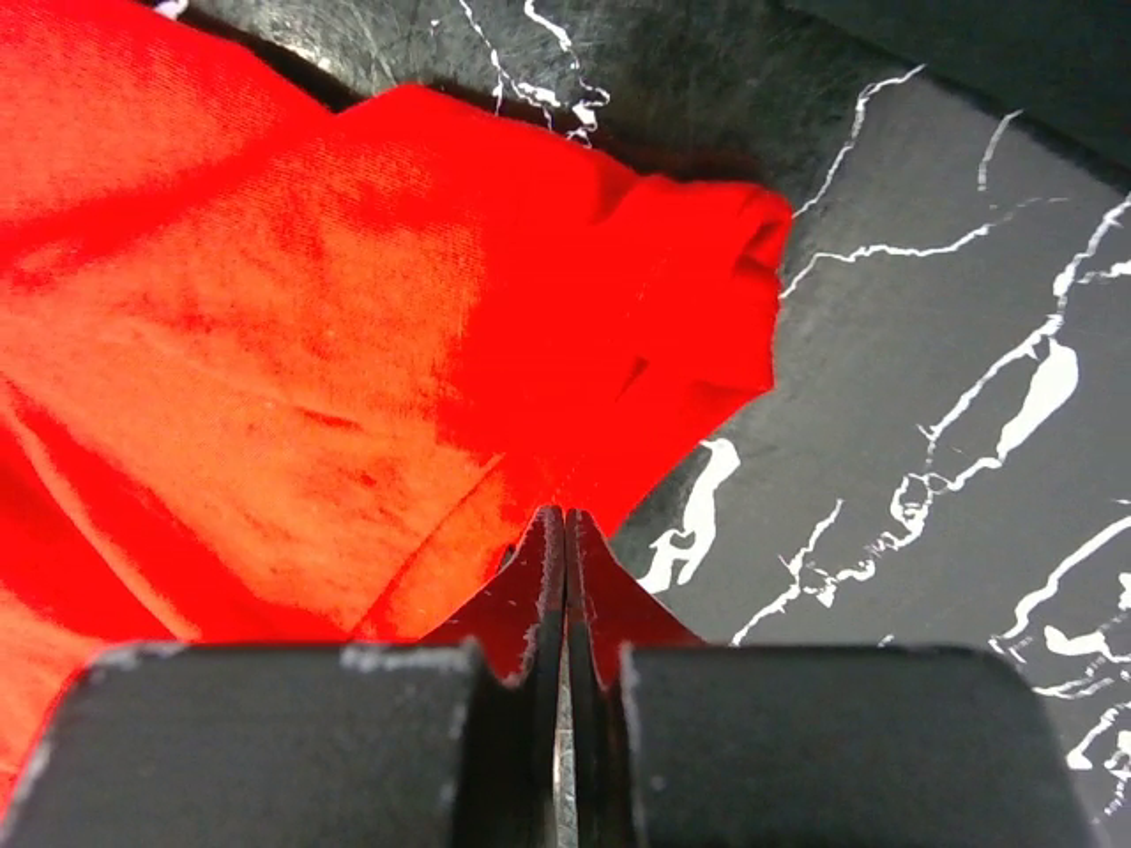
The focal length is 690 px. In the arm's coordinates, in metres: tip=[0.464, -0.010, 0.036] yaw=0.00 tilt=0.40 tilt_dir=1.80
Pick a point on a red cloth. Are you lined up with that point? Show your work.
Red cloth: at (311, 343)
Spot straight below the gripper: (572, 477)
Offset right in the picture ≈ -0.054 m
Offset up in the picture ≈ 0.035 m
Picture right, in the arm's axes = (cos(yaw), sin(yaw)) = (cos(0.00), sin(0.00)) = (1.000, 0.000)
Picture up, in the arm's axes = (-sin(yaw), cos(yaw)) = (0.000, 1.000)
Move = offset right × picture right + offset up × picture up = -0.054 × (1.000, 0.000) + 0.035 × (0.000, 1.000) = (-0.054, 0.035) m
Goal = tip + move = (0.464, -0.010) + (-0.054, 0.035) = (0.410, 0.025) m
Length of the move = √((-0.054)² + 0.035²) = 0.064 m
Lined up (within 0.02 m)? 0.064 ≥ 0.02, so no
